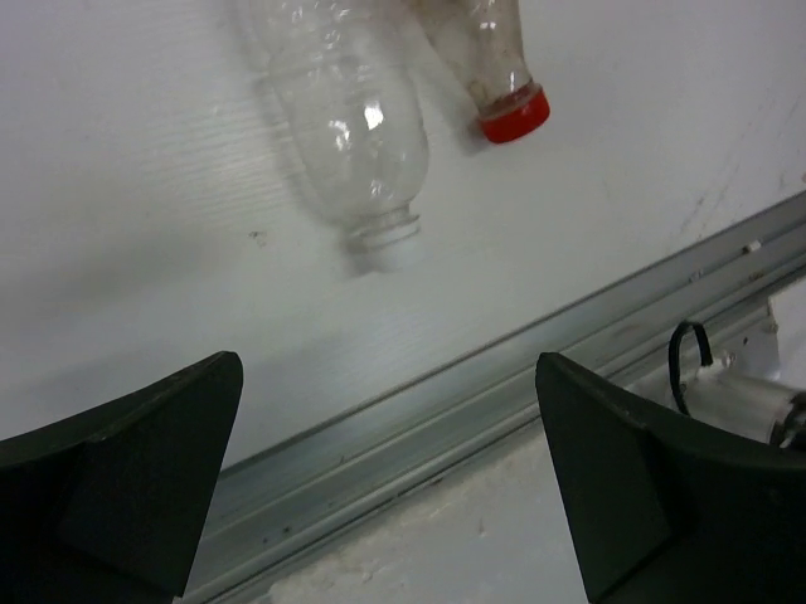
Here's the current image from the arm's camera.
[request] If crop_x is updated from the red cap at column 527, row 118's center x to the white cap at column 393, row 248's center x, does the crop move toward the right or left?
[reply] Left.
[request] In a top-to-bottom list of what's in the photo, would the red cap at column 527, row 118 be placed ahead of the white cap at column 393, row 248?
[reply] Yes.
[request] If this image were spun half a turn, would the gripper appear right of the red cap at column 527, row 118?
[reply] Yes.
